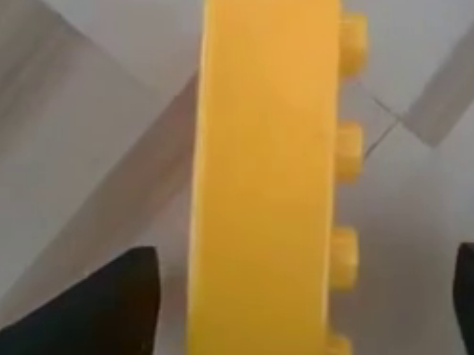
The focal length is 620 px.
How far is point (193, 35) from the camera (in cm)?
10.9
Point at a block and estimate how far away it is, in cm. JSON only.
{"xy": [270, 205], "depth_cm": 8.3}
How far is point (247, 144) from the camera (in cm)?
8.3
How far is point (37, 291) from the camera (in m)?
0.105
